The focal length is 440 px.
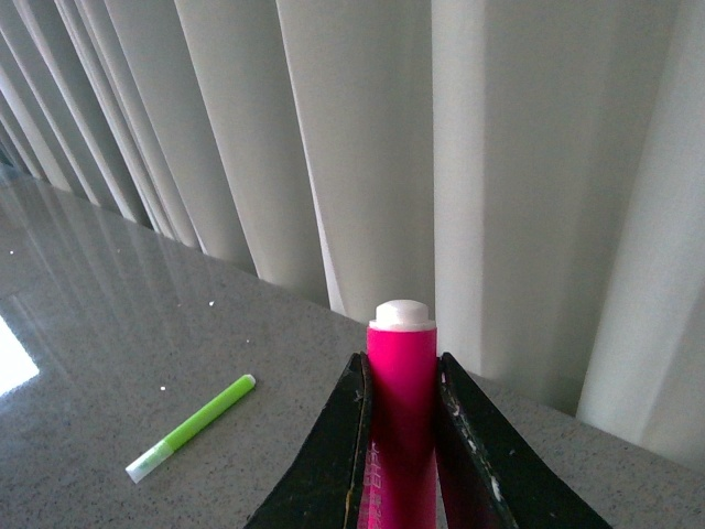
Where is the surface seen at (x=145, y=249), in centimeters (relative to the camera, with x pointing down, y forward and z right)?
(-3.4, 72.7, -34.4)

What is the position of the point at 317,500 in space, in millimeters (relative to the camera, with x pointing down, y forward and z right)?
(31, 59, -5)

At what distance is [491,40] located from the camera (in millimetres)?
259

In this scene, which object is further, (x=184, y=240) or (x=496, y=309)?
(x=184, y=240)

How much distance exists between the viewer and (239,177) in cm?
49.1

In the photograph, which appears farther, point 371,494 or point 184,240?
point 184,240

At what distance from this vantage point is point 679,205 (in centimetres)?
23.7

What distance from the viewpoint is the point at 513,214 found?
0.329 metres

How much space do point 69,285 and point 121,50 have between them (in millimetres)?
358

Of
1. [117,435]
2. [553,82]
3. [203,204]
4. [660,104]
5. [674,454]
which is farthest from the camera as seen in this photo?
[203,204]

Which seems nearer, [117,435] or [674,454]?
[674,454]

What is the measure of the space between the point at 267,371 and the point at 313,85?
0.912 feet

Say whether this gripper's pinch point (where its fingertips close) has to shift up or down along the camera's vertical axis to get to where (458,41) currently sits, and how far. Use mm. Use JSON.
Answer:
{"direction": "up", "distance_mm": 160}

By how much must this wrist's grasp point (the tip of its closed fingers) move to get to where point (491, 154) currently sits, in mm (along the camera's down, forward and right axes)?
(-101, 197, 87)

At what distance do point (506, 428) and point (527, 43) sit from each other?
265mm

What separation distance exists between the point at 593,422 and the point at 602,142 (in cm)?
23.2

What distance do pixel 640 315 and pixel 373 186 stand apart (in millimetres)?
238

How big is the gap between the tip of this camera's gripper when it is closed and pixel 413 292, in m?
0.384

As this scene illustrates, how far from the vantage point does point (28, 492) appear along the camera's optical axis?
36.7 cm

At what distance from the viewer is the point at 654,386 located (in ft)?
0.998

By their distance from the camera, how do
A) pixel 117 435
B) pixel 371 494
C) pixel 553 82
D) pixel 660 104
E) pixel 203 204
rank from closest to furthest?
pixel 371 494 < pixel 660 104 < pixel 553 82 < pixel 117 435 < pixel 203 204

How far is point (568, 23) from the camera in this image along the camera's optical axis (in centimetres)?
26.3

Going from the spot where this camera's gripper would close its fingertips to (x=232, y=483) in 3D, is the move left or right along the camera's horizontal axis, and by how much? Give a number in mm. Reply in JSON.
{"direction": "left", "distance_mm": 104}

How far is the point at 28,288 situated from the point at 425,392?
0.791 metres

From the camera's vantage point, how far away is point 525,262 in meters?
0.359

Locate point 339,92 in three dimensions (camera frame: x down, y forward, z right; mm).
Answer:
(-146, 359, -11)

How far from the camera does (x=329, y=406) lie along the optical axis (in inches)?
3.10
